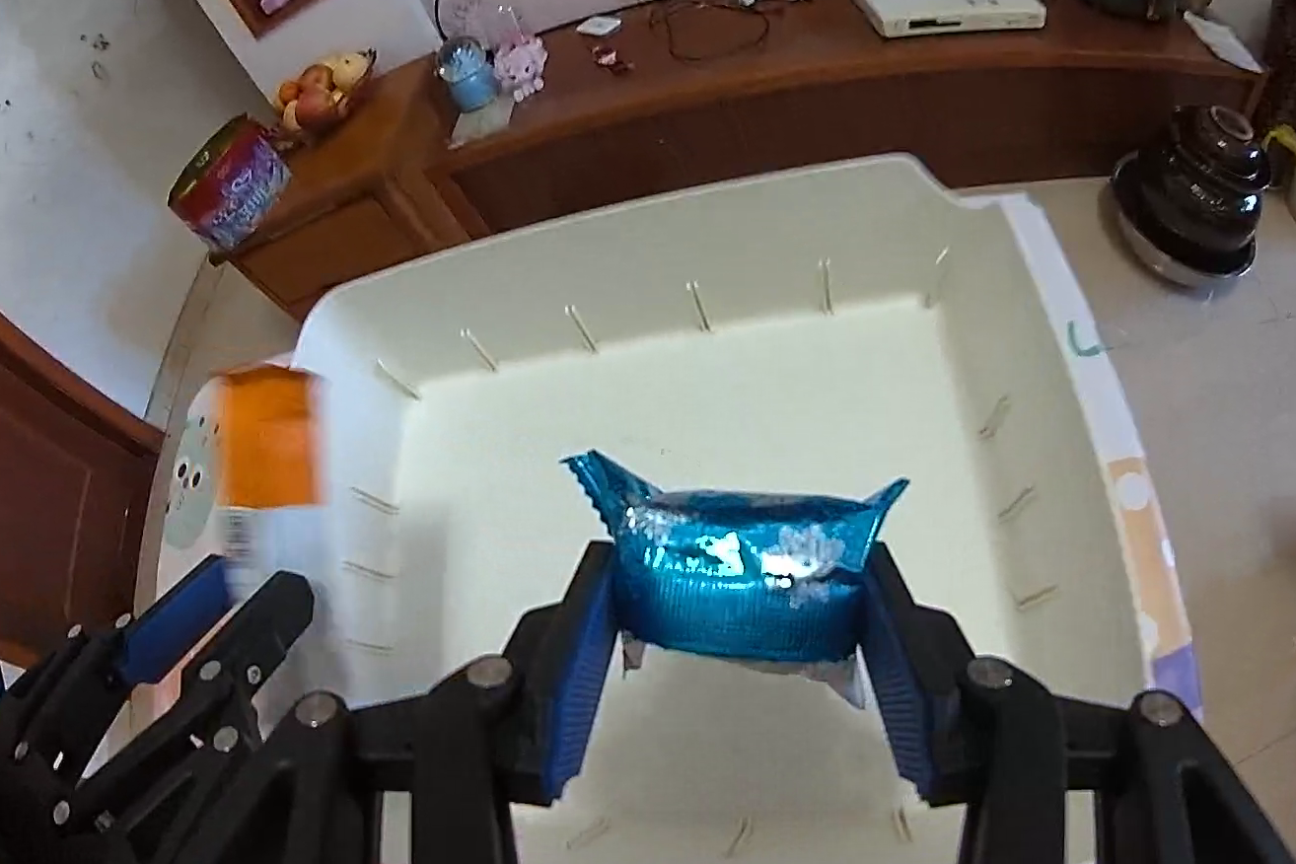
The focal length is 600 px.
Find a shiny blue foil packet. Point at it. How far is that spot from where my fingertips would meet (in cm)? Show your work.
Where the fingertips would meet: at (738, 566), depth ~ 12.9 cm
Shiny blue foil packet: at (717, 573), depth ~ 10.3 cm
Forward = object depth - fingertip depth = 10.3 - 12.9 = -2.6 cm
Right of the fingertips ~ -0.4 cm
Down from the fingertips ~ -0.6 cm
Distance = sqrt(forward**2 + right**2 + down**2) = sqrt((-2.6)**2 + (-0.4)**2 + (-0.6)**2) = 2.7 cm
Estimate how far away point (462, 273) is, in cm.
24.7
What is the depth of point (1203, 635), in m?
0.701
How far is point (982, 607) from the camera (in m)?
0.215
